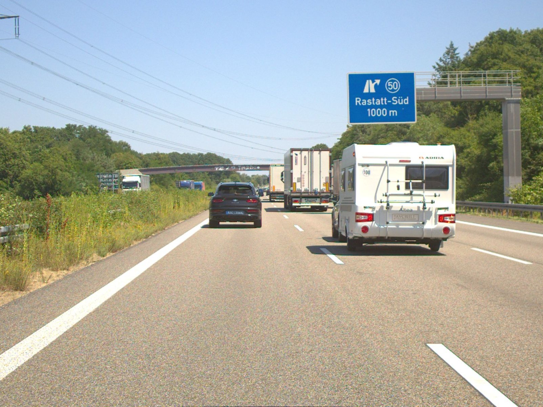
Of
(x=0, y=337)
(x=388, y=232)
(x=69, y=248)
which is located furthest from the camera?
(x=388, y=232)

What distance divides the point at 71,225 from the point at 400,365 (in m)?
17.5

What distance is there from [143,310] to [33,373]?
4803 millimetres

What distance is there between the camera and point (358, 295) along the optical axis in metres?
16.3

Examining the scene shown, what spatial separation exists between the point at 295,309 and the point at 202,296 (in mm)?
2009

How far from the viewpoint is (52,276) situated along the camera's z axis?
61.8 ft

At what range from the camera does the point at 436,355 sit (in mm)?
10505

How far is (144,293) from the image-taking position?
16.4 meters

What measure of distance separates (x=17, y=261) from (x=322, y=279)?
4.87 metres

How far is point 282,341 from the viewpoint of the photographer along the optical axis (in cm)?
1146

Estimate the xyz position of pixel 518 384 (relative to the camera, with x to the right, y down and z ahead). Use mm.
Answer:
(1884, 1372, 8900)

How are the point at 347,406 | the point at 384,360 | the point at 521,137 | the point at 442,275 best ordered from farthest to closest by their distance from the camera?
1. the point at 521,137
2. the point at 442,275
3. the point at 384,360
4. the point at 347,406

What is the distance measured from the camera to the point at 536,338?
11.7 meters

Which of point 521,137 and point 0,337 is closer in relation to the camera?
point 0,337

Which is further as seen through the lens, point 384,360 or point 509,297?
point 509,297

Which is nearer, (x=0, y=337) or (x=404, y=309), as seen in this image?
(x=0, y=337)

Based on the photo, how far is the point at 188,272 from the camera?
801 inches

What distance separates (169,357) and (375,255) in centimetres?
1585

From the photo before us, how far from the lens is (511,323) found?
13.0 meters

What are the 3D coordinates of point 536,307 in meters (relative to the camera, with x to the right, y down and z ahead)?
(3.34, 1.30, 14.69)

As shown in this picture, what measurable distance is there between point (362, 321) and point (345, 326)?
57 cm

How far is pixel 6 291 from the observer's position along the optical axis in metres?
15.9

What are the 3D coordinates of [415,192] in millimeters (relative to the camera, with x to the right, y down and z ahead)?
(3044, -236, 24622)
